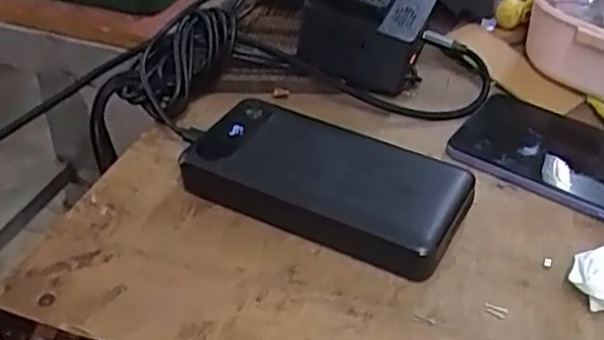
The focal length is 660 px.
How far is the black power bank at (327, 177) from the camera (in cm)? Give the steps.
Edge pixels: (203, 132), (454, 230)
Real span ≈ 15.2 cm
Span in the image = √((454 − 203)² + (230 − 132)²) = 269 px
Depth = focal length × real span / span in the image = 660 × 15.2 / 269 = 37.3 cm
